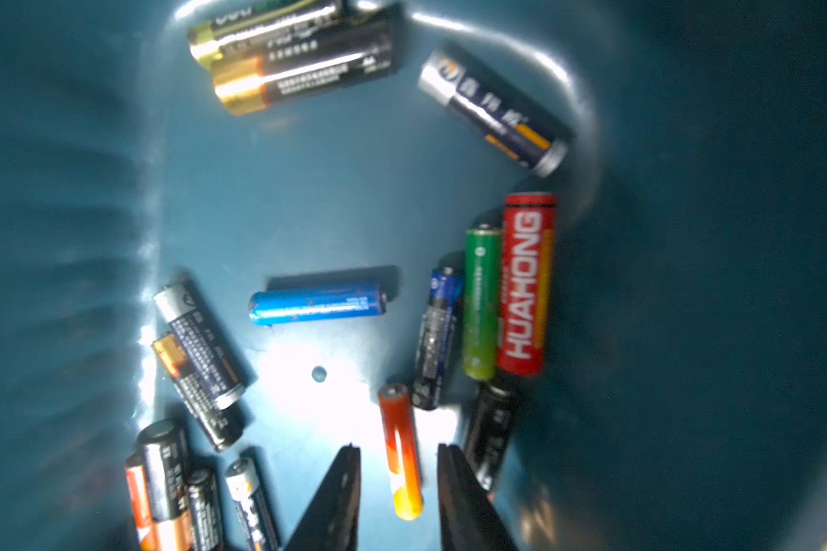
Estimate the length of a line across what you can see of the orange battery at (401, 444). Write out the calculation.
Actual size ≈ 4.5 cm
Edges: (392, 382), (412, 519)
Size in pixels = √((412 − 392)² + (519 − 382)²) = 138 px
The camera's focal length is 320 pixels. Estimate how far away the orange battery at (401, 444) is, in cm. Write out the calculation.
Depth = focal length × actual size ÷ size in pixels = 320 × 4.5 ÷ 138 = 10.4 cm
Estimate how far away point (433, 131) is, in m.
0.093
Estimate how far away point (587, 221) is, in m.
0.092
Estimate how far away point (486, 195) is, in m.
0.095
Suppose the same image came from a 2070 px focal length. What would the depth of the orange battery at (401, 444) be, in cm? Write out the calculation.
Depth = focal length × actual size ÷ size in pixels = 2070 × 4.5 ÷ 138 = 67.5 cm
